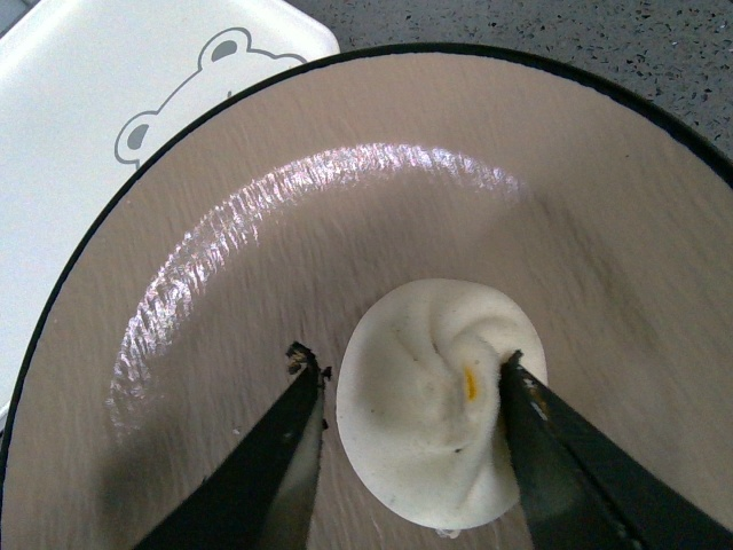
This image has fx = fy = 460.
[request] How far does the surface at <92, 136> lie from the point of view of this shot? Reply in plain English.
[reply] 27.9 centimetres, roughly.
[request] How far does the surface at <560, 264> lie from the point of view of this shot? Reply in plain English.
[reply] 12.4 centimetres, roughly.
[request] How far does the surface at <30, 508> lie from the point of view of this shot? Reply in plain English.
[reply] 13.8 centimetres, roughly.
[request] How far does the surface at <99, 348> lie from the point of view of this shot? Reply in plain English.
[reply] 15.5 centimetres, roughly.
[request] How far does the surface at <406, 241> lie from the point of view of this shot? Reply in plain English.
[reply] 14.8 centimetres, roughly.
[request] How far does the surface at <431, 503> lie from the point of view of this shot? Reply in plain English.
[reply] 9.2 centimetres, roughly.
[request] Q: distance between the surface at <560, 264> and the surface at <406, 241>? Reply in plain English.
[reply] About 4.8 centimetres, straight-line.
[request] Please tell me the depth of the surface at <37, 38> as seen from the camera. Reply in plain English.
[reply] 34.0 centimetres or so.
